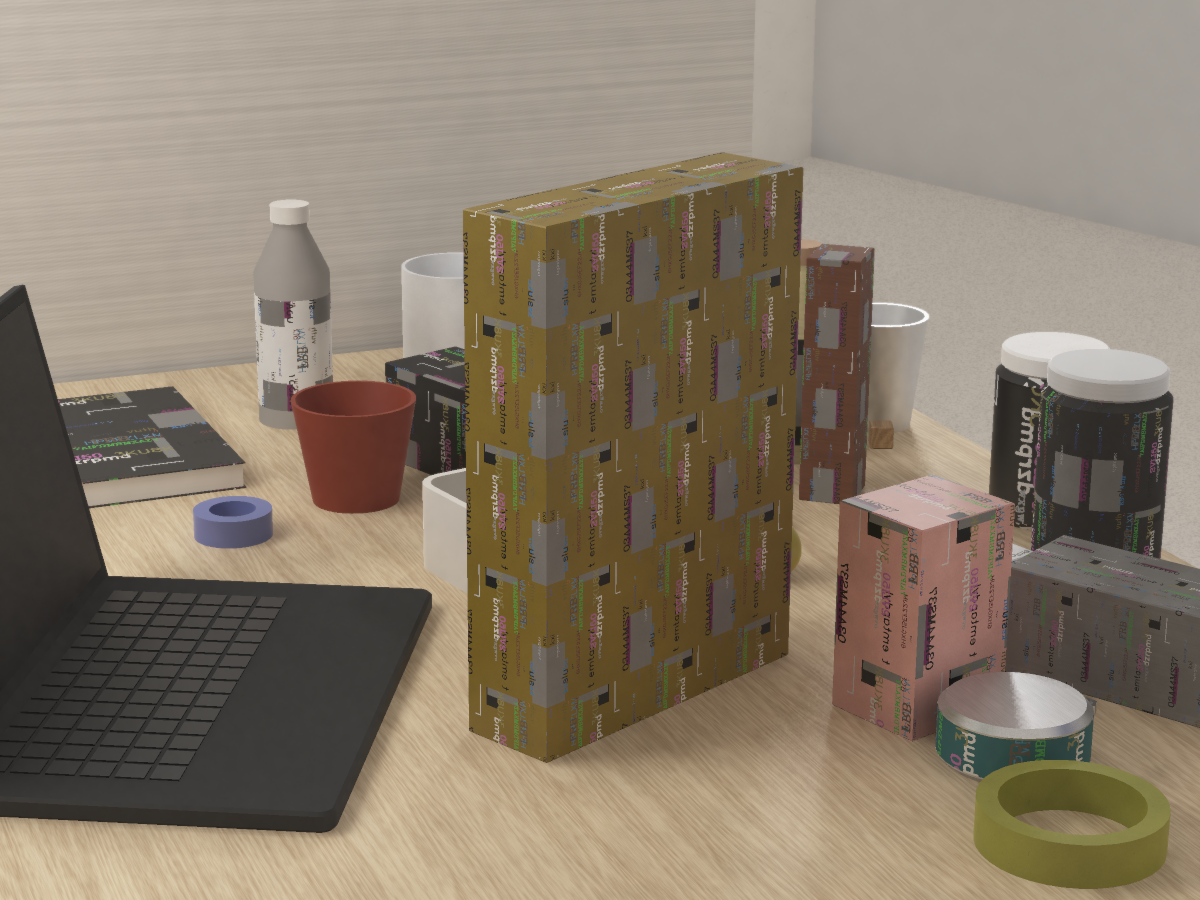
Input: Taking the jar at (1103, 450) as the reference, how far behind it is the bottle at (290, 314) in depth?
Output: 0.33 meters
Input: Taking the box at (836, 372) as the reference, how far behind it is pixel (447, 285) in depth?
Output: 0.29 meters
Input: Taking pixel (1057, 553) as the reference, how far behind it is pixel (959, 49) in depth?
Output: 4.33 meters
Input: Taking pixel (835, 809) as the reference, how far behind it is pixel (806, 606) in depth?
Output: 0.27 meters
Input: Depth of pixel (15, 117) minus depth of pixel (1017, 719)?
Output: 0.65 meters
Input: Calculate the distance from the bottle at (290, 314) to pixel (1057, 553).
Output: 0.68 meters
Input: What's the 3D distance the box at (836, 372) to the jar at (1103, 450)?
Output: 0.24 meters
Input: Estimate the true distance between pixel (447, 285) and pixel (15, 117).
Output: 0.37 meters
